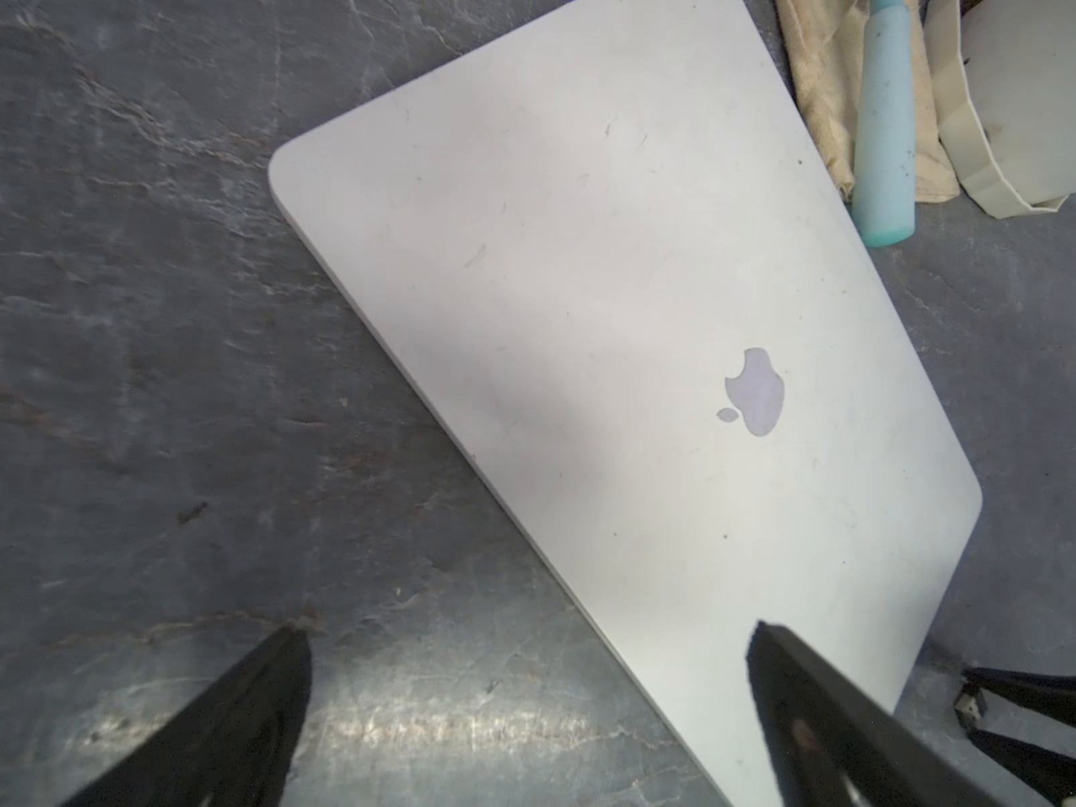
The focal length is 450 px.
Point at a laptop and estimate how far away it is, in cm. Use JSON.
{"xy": [575, 222], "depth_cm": 15.7}
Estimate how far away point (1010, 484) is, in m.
0.29
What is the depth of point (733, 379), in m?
0.18
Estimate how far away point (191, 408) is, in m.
0.12
